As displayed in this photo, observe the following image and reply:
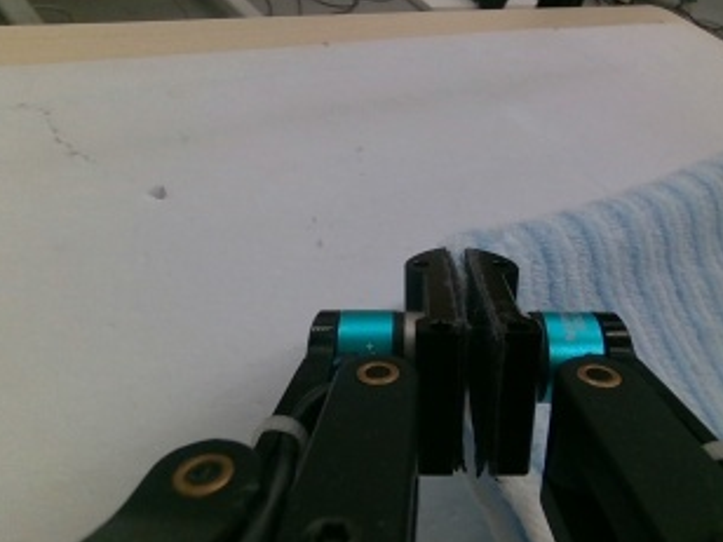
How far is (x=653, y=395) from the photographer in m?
0.064

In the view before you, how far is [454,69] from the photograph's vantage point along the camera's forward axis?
0.300 m

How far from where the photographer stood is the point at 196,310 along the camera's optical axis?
0.514 feet

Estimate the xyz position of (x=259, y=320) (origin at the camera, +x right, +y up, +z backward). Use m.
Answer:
(-0.030, -0.015, -0.158)

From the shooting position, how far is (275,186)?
200mm

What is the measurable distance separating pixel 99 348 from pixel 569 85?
1.000ft

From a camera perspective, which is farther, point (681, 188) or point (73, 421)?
point (681, 188)

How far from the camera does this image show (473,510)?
11.7 centimetres

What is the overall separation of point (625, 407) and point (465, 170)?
0.596 feet

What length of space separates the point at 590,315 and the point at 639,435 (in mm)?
28

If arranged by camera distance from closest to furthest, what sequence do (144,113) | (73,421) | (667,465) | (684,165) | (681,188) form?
(667,465) → (73,421) → (681,188) → (144,113) → (684,165)

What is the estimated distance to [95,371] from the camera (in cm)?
13.9

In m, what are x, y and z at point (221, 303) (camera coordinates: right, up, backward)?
(-0.042, -0.010, -0.160)

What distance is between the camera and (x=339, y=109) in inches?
9.72

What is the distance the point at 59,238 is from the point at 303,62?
15.7cm

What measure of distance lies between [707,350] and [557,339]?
0.142 metres

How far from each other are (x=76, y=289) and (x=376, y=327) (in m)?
0.110

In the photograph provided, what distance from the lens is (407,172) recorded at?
22.2 centimetres

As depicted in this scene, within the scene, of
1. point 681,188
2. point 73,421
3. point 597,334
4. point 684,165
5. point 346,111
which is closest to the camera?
point 597,334

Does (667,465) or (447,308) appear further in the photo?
(447,308)

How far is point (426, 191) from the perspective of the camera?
216 mm

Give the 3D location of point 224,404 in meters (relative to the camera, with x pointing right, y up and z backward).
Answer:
(-0.036, -0.035, -0.138)

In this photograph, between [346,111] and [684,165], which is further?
[684,165]
